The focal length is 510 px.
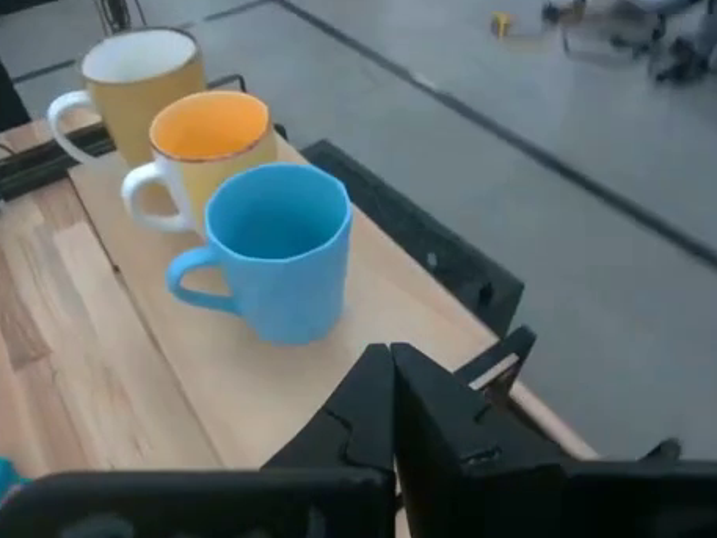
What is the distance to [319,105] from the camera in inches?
94.91

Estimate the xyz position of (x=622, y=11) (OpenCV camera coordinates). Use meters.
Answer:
(1.513, -1.481, 2.990)

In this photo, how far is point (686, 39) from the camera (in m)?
2.66

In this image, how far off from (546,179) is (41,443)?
6.414 feet

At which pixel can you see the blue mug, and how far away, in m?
(280, 247), 0.347 m

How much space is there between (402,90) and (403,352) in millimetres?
2547

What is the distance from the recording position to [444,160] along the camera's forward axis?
6.949 feet

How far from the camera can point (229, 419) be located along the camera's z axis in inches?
12.40

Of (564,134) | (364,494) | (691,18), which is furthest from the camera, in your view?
(691,18)

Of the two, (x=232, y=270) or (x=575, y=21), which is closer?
(x=232, y=270)

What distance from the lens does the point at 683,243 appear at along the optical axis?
1796mm

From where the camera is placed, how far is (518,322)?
158.1cm

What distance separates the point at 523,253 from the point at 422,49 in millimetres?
1507

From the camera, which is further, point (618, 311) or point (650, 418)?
point (618, 311)

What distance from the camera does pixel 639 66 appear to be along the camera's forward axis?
2.60m

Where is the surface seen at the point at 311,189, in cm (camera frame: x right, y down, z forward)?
(-3.1, -5.1, 32.8)

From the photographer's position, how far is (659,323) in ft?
5.18

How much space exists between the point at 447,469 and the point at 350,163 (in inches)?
44.93
